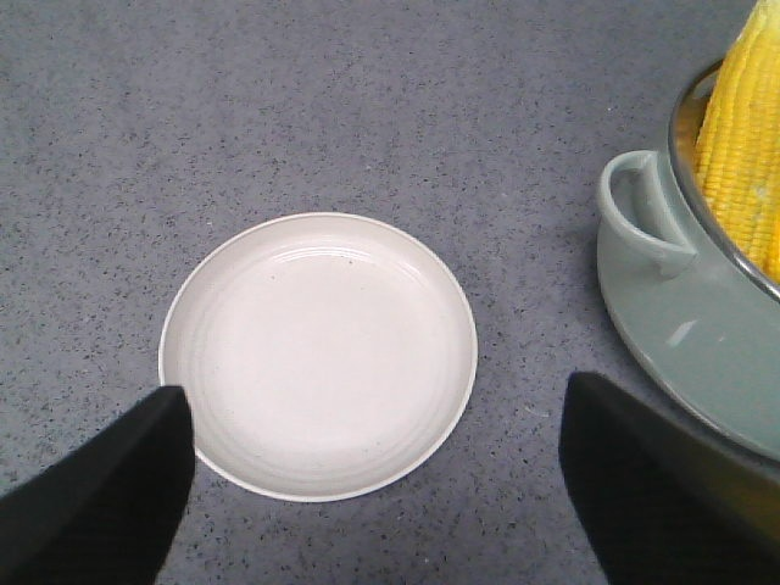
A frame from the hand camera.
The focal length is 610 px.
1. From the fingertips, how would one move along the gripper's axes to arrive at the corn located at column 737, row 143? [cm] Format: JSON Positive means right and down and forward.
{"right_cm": 20.2, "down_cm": -1.3, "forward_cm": 22.9}
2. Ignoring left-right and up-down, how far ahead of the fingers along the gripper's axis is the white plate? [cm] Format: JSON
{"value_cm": 24.9}
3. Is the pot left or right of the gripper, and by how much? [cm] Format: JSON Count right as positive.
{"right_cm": 17.1}
